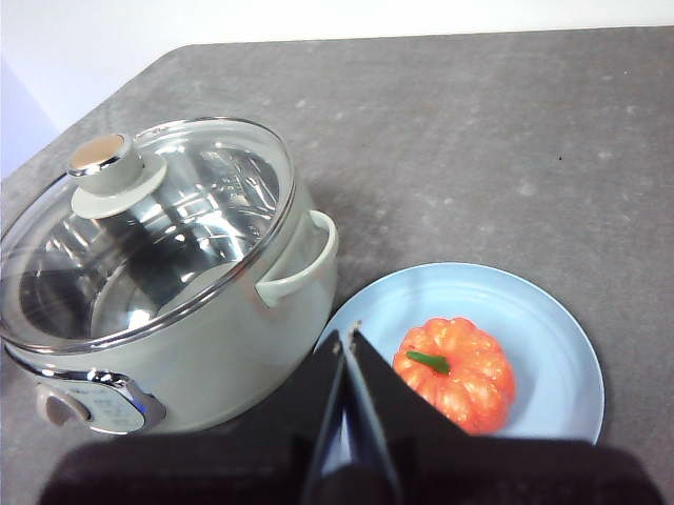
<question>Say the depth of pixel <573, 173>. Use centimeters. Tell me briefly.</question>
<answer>The depth of pixel <573, 173> is 46.7 cm.</answer>
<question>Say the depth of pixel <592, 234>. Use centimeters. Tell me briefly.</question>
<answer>The depth of pixel <592, 234> is 41.2 cm.</answer>
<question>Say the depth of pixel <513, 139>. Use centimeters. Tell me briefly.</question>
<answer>The depth of pixel <513, 139> is 52.4 cm.</answer>
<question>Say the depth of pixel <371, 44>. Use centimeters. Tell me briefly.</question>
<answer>The depth of pixel <371, 44> is 78.1 cm.</answer>
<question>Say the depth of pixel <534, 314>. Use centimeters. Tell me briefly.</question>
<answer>The depth of pixel <534, 314> is 36.3 cm.</answer>
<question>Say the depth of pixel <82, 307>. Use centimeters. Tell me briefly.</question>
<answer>The depth of pixel <82, 307> is 37.8 cm.</answer>
